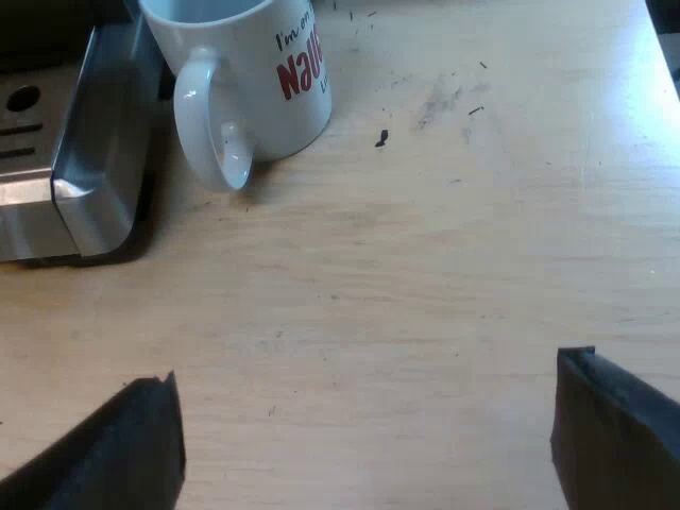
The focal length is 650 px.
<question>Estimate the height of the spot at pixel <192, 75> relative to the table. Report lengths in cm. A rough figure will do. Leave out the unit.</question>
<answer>8</answer>
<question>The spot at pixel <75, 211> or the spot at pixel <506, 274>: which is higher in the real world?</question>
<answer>spot at pixel <75, 211></answer>
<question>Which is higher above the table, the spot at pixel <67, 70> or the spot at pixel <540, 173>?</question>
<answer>spot at pixel <67, 70></answer>
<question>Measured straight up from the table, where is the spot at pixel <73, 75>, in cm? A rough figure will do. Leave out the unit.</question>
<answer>6</answer>
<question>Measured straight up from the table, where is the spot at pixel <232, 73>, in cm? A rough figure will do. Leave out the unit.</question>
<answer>7</answer>
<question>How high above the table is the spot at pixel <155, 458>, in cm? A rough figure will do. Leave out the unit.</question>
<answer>18</answer>
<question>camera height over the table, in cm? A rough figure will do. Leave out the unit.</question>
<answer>28</answer>
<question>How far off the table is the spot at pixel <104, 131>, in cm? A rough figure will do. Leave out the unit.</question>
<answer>5</answer>
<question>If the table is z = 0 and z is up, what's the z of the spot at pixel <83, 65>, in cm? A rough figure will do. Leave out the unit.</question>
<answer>6</answer>
